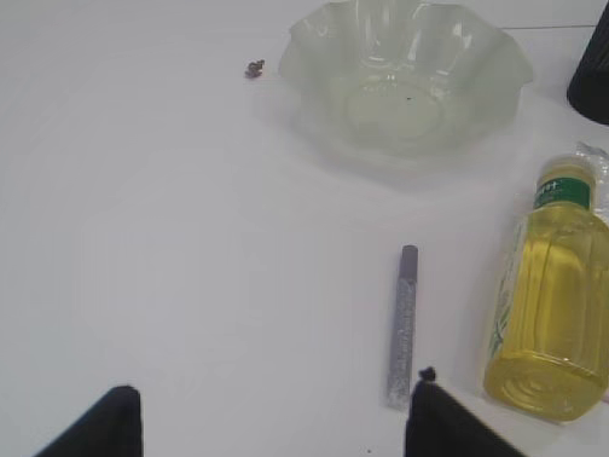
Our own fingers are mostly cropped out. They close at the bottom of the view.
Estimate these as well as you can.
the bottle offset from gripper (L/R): right: 16 cm
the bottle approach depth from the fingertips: 21 cm
